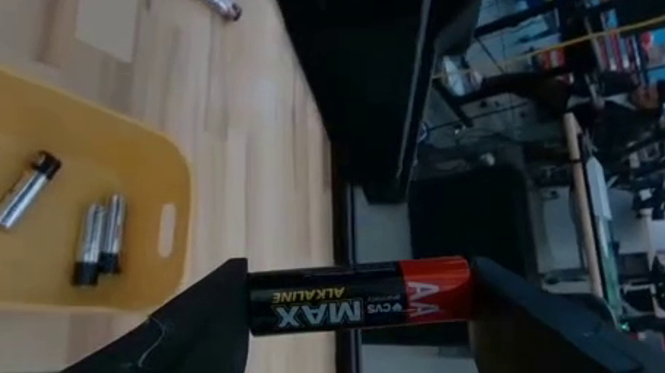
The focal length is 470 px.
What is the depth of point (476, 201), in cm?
249.2
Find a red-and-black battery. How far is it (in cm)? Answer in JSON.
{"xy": [406, 292], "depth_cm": 9.7}
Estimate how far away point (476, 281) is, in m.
0.094
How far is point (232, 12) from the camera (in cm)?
42.7
